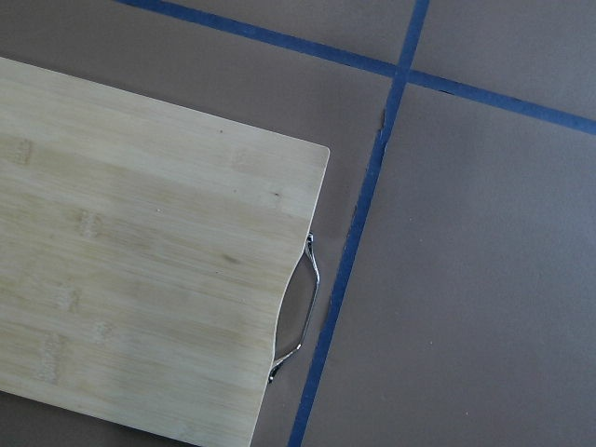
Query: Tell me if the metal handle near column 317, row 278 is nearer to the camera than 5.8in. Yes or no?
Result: no
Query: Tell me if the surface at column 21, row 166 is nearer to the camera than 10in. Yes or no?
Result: no
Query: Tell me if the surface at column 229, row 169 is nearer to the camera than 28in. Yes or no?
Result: yes
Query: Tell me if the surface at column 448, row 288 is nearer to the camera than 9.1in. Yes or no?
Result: no
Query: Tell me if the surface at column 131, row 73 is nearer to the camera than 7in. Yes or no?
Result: no
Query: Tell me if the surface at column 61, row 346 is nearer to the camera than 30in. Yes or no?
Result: yes
